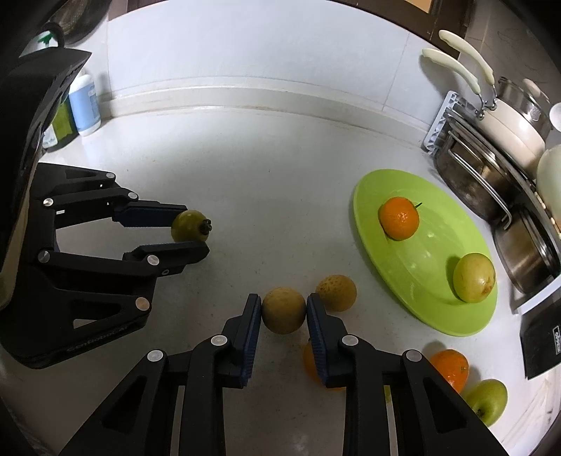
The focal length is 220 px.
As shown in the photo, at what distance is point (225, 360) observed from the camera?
7.0cm

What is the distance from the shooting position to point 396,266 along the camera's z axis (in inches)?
6.47

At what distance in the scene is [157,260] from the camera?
3.92 inches

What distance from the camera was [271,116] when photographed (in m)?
0.333

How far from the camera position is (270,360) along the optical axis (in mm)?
121

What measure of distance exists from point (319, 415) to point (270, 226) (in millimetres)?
152

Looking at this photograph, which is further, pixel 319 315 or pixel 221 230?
pixel 221 230

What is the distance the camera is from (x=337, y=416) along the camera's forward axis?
0.333 feet

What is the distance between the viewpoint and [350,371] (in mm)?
64

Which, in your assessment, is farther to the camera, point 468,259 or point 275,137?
point 275,137

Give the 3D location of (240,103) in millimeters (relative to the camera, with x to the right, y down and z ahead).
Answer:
(-79, -255, 337)

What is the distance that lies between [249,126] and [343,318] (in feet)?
0.965

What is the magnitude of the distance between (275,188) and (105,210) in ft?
0.521

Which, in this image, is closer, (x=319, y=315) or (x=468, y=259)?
(x=319, y=315)

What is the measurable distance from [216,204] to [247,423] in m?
0.176

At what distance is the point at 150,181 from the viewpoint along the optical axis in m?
0.198

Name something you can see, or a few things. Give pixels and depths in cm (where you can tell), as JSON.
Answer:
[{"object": "green plate", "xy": [427, 308], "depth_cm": 14.0}, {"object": "yellow-green fruit", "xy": [473, 278]}, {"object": "green apple", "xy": [488, 400]}, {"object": "tan round fruit", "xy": [284, 310], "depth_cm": 11.1}]

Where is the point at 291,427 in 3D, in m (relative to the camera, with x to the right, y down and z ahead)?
(0.005, 0.113, 0.096)
